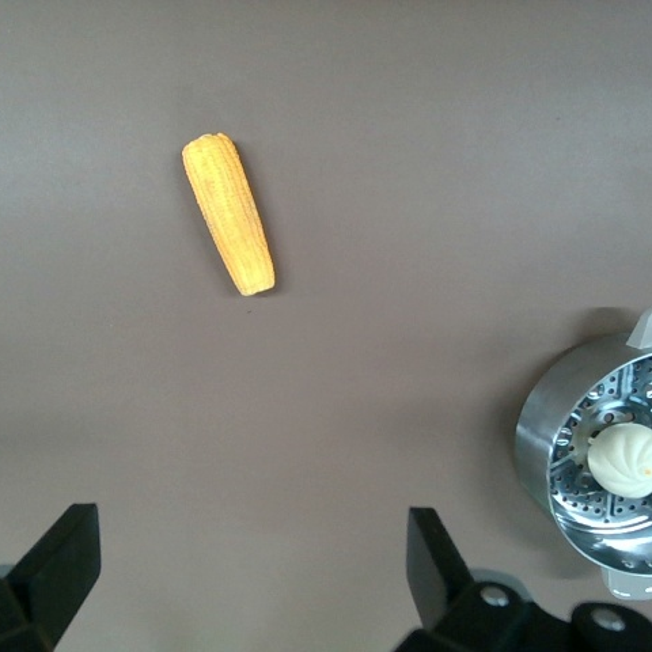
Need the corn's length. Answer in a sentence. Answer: It measures roughly 6.0 in.
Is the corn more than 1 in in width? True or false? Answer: true
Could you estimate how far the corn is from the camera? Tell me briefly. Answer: Roughly 18.8 in from the viewpoint.
